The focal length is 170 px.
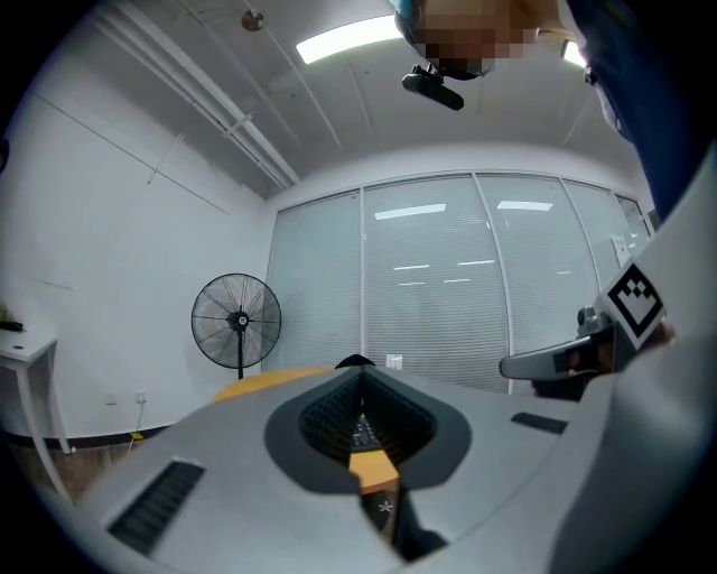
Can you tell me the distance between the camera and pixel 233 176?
1452 millimetres

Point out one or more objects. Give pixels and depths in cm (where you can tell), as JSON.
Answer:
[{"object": "glass wall", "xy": [472, 293]}, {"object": "pedestal fan", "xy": [238, 321], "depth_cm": 117.4}]

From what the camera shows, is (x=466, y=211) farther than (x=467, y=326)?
Yes

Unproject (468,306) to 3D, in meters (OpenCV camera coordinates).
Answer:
(0.771, 0.136, 1.080)

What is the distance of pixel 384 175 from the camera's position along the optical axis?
1.50 metres

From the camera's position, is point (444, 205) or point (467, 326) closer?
point (467, 326)

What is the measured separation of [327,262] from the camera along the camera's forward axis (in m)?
1.48

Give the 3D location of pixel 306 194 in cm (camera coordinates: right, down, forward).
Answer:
(-61.8, -106.9, 174.8)

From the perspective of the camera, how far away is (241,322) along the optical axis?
118.7cm

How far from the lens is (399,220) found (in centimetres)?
136.7

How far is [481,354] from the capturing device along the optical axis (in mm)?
984

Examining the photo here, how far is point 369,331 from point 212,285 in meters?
1.26

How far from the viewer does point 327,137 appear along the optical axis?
6.076 feet

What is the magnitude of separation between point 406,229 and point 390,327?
31.78 inches

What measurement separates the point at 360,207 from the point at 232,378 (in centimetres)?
205.7

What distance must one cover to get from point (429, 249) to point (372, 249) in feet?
1.51

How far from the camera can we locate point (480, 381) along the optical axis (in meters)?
0.94

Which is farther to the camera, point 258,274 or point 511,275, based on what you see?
point 258,274
